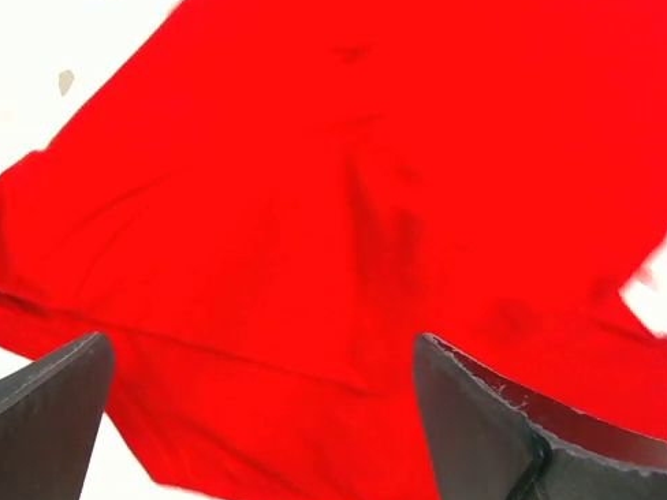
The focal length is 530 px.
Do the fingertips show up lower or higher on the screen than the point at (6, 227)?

The fingertips are lower in the image.

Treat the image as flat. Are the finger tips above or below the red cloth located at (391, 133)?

The finger tips appear below the red cloth located at (391, 133) in the image.

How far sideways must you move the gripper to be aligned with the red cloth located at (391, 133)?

About 3 inches right, I think.

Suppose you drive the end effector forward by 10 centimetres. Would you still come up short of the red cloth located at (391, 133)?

yes

